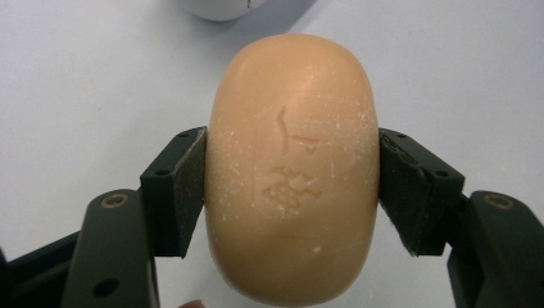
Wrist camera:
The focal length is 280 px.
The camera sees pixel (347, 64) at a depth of 9.0 centimeters.
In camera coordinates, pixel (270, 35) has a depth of 20.2 centimeters.
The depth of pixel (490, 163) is 19.0 centimeters.
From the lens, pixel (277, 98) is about 8.1 centimeters away.
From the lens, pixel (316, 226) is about 7.9 centimeters away.
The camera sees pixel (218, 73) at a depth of 19.6 centimeters.
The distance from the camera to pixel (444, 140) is 19.2 centimeters.
